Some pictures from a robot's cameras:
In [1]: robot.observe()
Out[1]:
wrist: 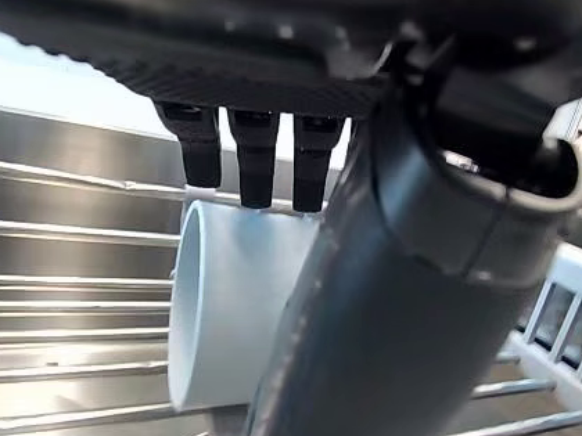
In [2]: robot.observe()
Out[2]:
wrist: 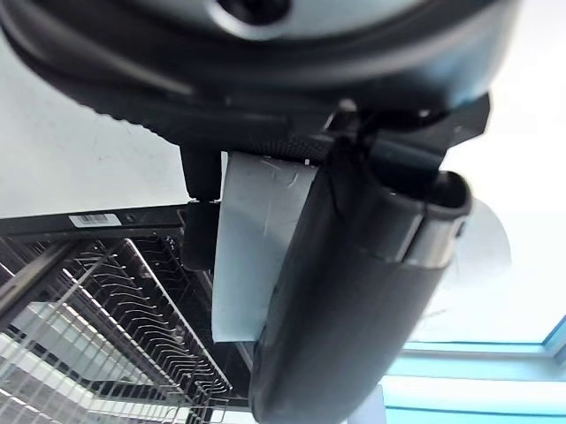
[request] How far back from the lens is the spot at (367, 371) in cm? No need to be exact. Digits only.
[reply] 7
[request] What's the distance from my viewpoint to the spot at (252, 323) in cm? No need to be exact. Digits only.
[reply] 10
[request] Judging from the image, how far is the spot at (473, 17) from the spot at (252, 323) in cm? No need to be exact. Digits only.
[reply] 10
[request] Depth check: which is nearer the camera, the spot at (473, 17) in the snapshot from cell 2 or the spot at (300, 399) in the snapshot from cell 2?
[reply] spot at (473, 17) in the snapshot from cell 2
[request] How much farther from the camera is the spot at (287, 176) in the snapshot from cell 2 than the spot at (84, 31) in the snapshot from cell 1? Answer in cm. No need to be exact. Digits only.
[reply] 4
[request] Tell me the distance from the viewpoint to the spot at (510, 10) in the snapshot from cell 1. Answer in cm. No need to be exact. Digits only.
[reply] 5
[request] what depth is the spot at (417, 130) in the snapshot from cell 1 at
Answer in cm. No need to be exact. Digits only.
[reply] 5
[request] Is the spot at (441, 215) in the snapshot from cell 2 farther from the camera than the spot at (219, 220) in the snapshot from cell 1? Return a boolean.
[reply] False
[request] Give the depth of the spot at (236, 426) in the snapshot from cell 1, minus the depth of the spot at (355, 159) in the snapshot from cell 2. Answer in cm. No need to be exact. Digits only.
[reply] 8
